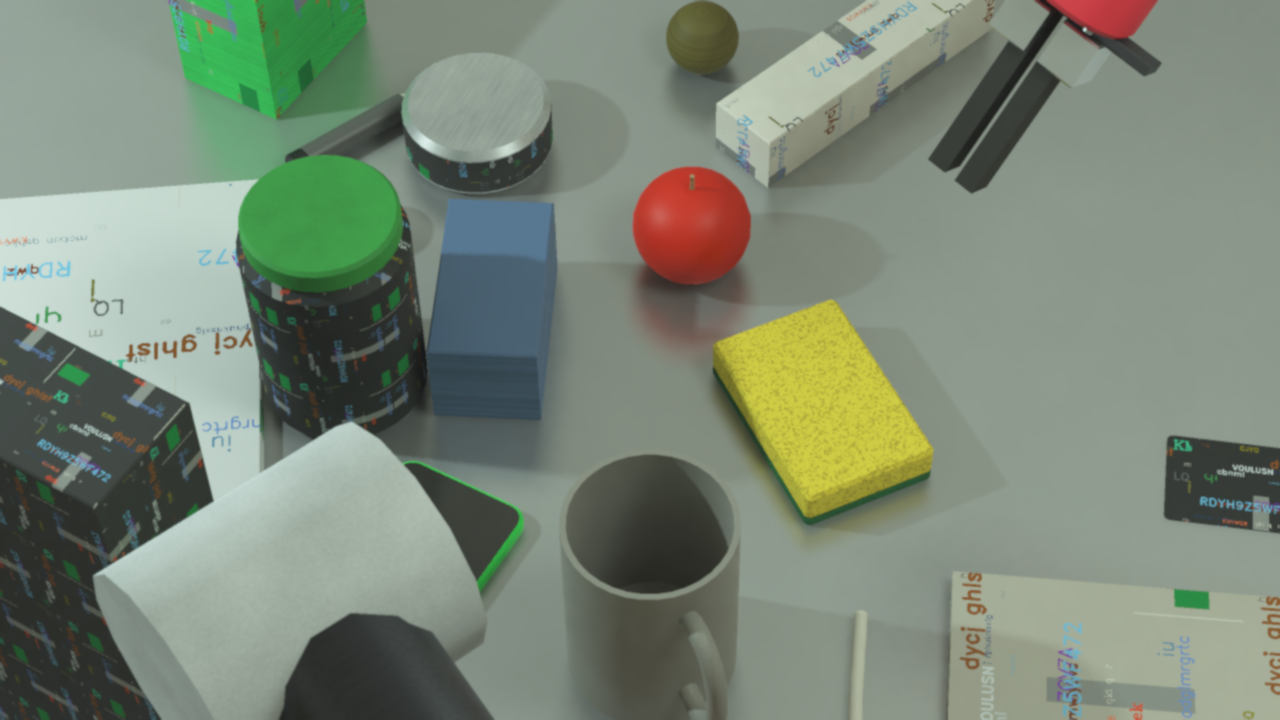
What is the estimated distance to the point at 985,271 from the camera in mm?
1430

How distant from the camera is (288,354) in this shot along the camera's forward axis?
1.306m

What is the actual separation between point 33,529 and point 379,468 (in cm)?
45.2

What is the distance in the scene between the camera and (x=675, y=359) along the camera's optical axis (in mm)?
1394

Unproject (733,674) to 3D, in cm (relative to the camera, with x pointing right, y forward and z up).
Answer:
(4.6, 127.3, -15.5)

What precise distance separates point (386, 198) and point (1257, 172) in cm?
51.4

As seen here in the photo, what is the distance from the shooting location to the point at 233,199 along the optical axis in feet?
4.773

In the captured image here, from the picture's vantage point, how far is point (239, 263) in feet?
4.220

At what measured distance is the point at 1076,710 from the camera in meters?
1.247

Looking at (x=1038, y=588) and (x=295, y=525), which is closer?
(x=295, y=525)

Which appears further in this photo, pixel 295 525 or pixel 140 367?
pixel 140 367

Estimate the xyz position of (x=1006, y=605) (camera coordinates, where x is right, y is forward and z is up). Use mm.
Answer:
(182, 1284, -122)

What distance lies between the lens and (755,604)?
51.10 inches

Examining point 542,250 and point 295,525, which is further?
point 542,250

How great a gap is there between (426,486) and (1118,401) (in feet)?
1.211

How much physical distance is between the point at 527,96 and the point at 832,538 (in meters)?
0.325

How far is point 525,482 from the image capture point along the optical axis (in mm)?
1346
